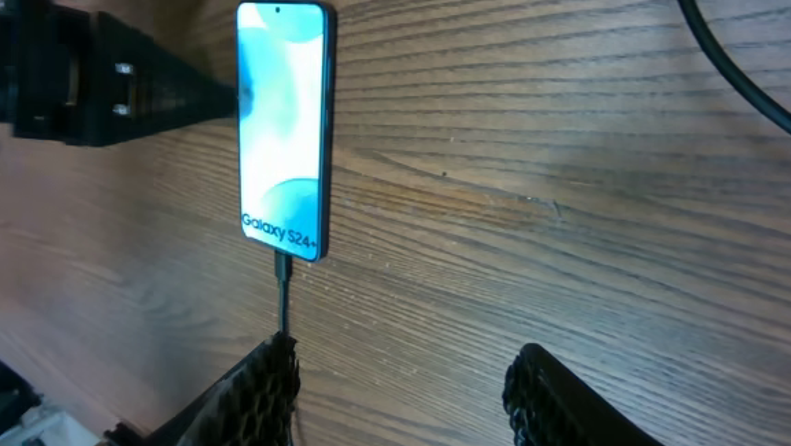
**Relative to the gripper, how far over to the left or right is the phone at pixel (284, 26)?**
Left: 0.076 meters.

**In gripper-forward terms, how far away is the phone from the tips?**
0.206 meters.

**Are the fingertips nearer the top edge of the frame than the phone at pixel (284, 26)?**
No.

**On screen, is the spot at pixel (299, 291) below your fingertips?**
No.

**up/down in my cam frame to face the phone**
Up.

